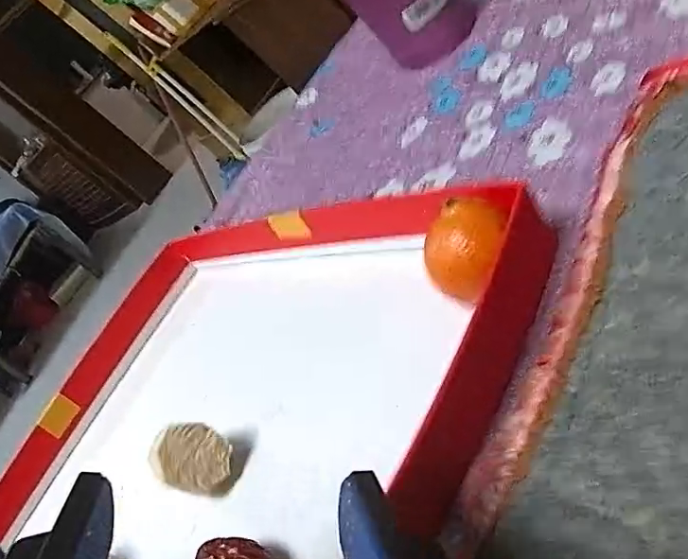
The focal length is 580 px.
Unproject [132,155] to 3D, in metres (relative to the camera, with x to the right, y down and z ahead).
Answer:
(-1.398, -0.869, 3.723)

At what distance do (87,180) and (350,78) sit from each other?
12.672ft

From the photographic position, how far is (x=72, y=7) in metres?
1.997

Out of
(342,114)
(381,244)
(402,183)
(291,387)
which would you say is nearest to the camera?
(291,387)

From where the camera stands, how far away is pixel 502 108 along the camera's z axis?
0.911ft

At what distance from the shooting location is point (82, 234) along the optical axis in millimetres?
4216

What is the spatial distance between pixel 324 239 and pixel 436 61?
163 millimetres

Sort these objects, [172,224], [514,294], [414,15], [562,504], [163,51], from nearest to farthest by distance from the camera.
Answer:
[562,504] < [514,294] < [414,15] < [163,51] < [172,224]

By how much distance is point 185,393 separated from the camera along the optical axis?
0.283 m

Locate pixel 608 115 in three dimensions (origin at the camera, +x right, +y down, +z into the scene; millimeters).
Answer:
(114, -70, 222)

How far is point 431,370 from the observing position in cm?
19.3

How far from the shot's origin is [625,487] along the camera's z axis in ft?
0.408

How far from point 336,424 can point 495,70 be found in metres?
0.215

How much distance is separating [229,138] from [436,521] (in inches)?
88.25

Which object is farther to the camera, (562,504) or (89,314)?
(89,314)

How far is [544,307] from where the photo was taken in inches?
7.14

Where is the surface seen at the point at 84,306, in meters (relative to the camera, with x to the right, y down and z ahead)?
(-1.588, 0.152, 3.341)

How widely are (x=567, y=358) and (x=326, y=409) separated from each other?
0.301 feet

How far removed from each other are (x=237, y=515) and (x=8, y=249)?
3.685m

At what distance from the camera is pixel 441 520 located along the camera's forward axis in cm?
14.8

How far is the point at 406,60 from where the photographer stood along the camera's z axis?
1.227 feet

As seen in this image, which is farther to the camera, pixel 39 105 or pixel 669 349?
pixel 39 105

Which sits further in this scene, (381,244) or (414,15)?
(414,15)
